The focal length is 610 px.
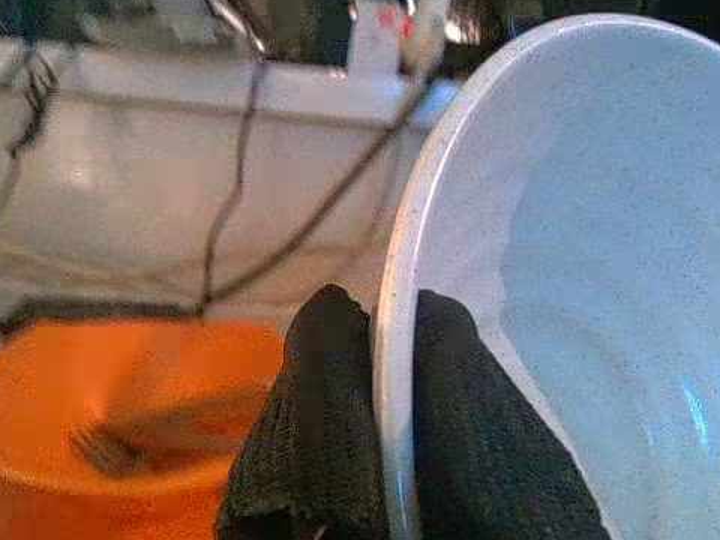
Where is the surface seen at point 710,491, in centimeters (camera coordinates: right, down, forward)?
(8.7, 5.5, 15.3)

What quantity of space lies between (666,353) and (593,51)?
8.6cm

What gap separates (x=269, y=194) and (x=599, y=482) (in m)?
0.393

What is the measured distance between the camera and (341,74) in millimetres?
474

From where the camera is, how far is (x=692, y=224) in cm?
15.4

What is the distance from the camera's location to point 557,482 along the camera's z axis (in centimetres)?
6.0

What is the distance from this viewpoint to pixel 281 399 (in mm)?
68

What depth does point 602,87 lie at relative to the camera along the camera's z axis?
0.409ft

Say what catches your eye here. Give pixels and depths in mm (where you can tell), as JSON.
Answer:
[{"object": "orange bowl", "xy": [39, 392]}, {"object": "fork", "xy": [144, 428], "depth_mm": 352}]

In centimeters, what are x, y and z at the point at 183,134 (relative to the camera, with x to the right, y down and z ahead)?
(-14.4, -11.0, 49.0)

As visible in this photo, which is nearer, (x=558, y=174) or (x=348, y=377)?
(x=348, y=377)

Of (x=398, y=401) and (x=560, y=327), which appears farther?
(x=560, y=327)

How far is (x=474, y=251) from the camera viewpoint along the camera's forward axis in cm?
13.5

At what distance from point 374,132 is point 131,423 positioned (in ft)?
0.935

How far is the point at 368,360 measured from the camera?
7.5cm

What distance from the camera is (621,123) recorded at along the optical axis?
136 millimetres

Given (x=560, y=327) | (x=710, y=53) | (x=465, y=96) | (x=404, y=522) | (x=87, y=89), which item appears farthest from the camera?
(x=87, y=89)

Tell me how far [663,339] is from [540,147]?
0.066 meters
